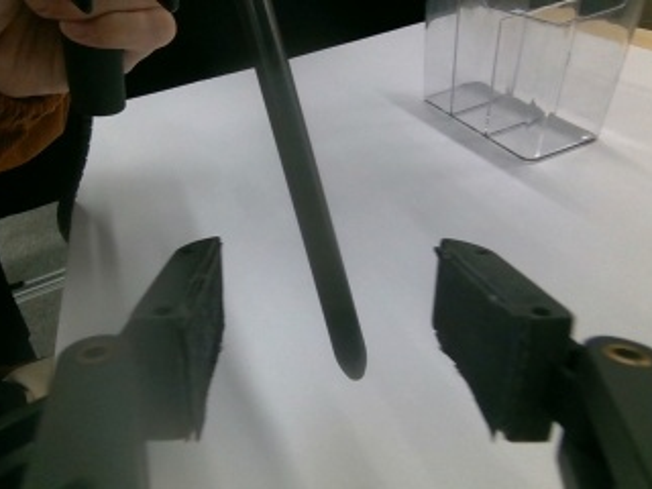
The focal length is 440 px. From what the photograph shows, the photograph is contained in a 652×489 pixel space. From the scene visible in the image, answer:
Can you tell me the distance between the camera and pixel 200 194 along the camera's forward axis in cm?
31.3

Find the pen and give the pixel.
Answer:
(308, 204)

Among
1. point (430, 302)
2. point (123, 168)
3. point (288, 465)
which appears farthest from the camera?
point (123, 168)

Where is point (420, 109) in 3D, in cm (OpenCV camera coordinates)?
(7.8, -11.2, 37.3)

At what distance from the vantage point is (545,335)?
72 mm

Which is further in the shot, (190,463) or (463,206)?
(463,206)

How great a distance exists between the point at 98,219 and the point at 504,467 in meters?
0.285

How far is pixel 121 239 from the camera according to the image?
0.283 meters

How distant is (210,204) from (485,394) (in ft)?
0.820

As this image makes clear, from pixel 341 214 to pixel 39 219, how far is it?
1648mm

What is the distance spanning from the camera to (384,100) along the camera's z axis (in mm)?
394

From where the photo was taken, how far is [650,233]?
23.6cm

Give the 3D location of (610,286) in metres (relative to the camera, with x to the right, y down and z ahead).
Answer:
(0.130, 0.019, 0.213)

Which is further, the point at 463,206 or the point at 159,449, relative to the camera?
the point at 463,206

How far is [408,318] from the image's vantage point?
21.1cm

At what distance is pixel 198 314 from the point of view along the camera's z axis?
7.4 cm

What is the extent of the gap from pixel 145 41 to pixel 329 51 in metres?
0.372

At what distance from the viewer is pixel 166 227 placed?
28.8 centimetres
